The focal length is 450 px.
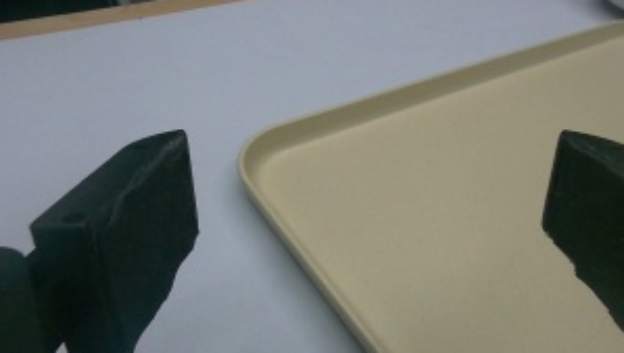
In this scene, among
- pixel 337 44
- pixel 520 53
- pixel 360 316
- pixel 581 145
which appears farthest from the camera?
pixel 337 44

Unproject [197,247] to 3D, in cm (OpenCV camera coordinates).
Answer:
(-4.7, 3.0, 19.2)

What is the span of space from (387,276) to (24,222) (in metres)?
0.158

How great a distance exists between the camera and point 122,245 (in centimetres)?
6.9

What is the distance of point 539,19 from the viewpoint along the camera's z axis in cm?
40.4

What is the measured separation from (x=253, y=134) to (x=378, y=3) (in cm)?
26.4

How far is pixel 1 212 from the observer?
209mm

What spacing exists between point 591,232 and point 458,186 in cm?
13.3

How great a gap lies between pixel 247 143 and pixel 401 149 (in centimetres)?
8.1

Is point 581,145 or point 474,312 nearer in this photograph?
point 581,145

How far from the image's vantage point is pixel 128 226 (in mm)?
70

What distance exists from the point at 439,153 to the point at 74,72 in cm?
24.8

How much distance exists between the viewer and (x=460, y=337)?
0.156 metres

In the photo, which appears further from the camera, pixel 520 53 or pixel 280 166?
pixel 520 53

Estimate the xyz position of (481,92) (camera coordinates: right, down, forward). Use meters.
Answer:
(0.111, -0.055, 0.290)

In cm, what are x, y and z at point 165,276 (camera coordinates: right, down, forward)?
(-2.6, 1.8, 8.3)

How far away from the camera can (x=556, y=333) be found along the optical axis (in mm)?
156

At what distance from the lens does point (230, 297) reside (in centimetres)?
17.3

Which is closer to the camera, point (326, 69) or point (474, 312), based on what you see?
point (474, 312)

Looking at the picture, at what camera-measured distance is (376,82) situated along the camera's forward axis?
306 millimetres

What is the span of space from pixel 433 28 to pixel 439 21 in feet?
0.059

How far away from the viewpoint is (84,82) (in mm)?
306

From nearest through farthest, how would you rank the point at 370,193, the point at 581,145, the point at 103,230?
the point at 103,230 < the point at 581,145 < the point at 370,193
